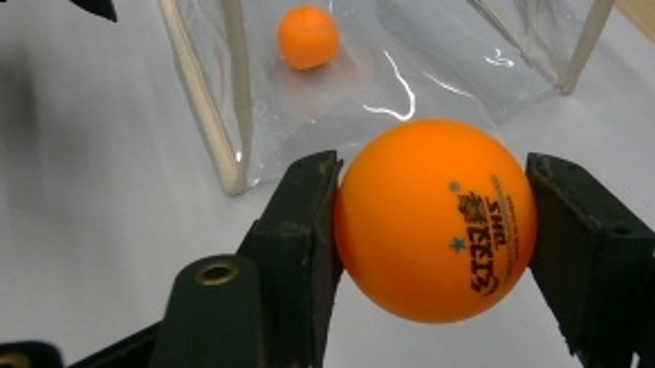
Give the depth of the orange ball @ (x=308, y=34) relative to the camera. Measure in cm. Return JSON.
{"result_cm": 29.8}
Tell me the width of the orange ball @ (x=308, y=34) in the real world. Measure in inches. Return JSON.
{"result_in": 1.5}
